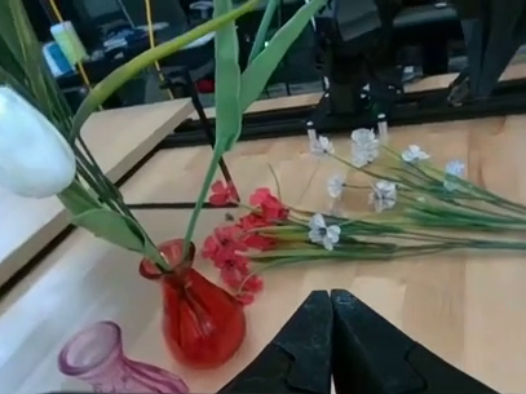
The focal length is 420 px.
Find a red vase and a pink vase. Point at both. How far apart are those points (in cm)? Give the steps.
Red vase: pixel (203, 317), depth ≈ 32.9 cm
Pink vase: pixel (110, 362), depth ≈ 23.4 cm
Difference across the image ≈ 3.6 cm
Depth difference = 32.9 − 23.4 = 9.5 cm
Total distance = √(difference across the image² + depth difference²) = √(3.6² + 9.5²) = 10.2 cm
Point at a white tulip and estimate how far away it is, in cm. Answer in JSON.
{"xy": [18, 142], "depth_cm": 16.8}
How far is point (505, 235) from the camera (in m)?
0.379
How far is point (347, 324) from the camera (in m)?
0.084
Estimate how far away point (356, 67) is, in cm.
57.3
